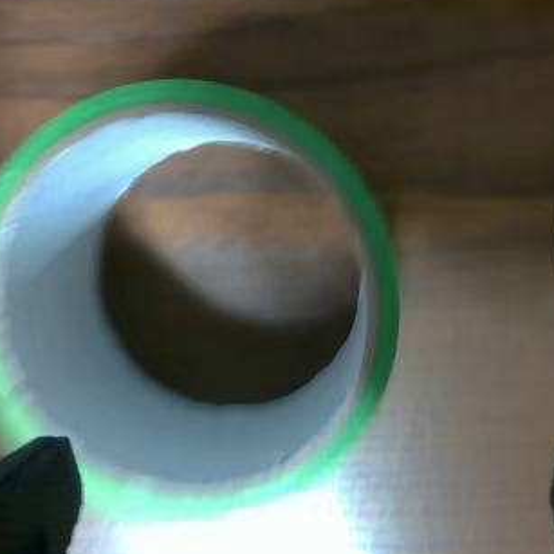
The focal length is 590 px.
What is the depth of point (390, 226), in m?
0.158
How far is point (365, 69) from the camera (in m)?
0.154
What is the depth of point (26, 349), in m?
0.125
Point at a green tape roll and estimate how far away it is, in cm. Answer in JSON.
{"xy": [183, 459], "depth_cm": 13.3}
